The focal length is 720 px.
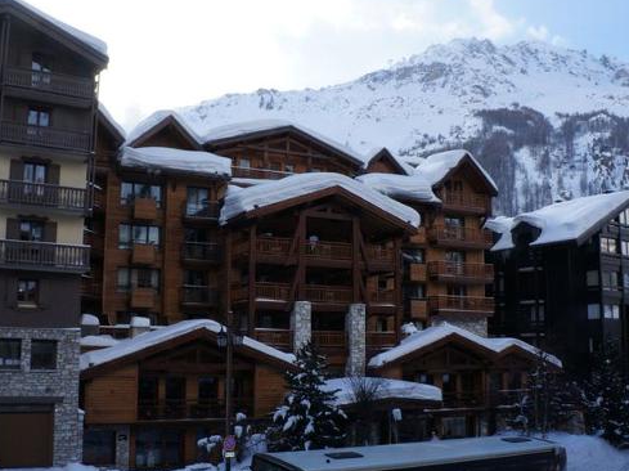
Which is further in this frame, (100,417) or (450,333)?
(450,333)

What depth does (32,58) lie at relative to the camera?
109 feet

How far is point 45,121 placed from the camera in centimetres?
3308

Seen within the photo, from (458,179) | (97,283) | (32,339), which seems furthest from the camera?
(458,179)

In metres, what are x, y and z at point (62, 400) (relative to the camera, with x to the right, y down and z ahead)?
(-10.72, 7.02, 30.47)

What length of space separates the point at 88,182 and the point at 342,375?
680 inches

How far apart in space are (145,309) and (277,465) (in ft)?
81.6

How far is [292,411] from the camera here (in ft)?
86.7

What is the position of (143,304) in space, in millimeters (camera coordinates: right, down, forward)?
(-9338, 3756, 39314)

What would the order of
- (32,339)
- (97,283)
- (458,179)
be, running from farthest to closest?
(458,179), (97,283), (32,339)

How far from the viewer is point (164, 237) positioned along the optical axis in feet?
135

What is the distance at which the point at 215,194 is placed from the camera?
4263cm

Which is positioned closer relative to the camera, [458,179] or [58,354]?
[58,354]

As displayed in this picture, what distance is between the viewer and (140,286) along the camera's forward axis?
134 feet

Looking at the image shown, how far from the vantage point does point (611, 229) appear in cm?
5458

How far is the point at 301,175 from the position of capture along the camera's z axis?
131ft

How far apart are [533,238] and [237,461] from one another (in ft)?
110

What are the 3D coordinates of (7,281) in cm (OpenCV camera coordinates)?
(-1317, 195, 3075)

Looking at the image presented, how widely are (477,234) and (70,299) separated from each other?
102ft

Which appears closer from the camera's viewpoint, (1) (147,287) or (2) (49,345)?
(2) (49,345)

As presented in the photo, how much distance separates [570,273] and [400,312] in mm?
16906

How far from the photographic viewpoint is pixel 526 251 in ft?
185

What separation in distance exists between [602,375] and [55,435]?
2877cm
